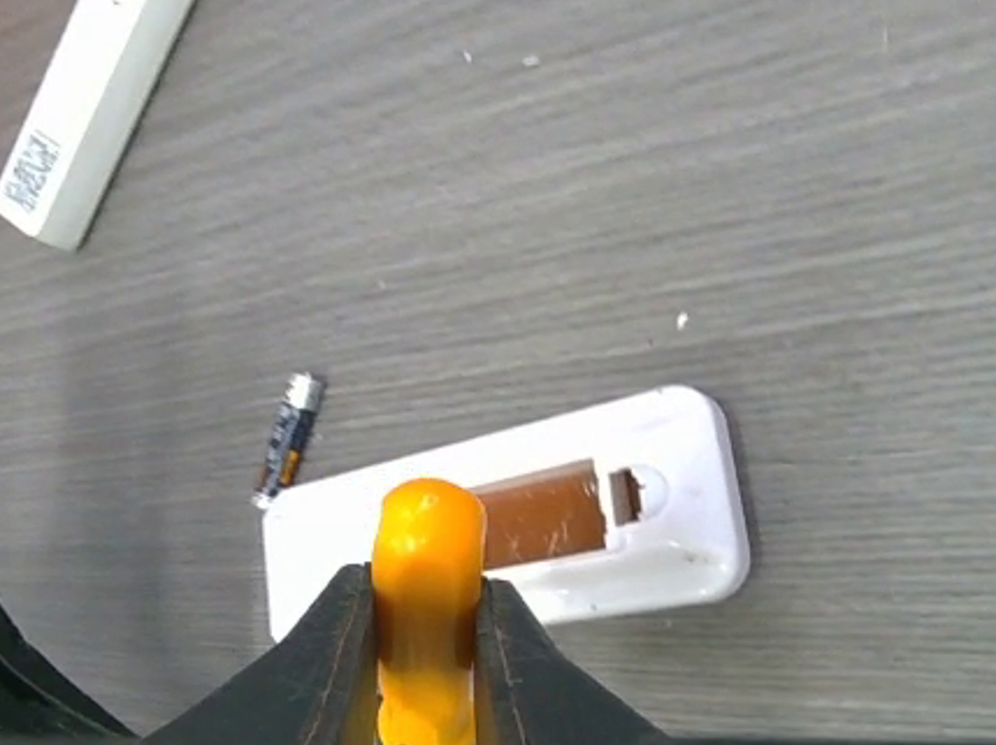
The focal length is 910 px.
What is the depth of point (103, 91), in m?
0.321
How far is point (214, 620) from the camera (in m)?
0.288
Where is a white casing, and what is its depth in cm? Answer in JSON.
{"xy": [117, 45], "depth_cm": 31.8}
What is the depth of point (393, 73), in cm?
27.8
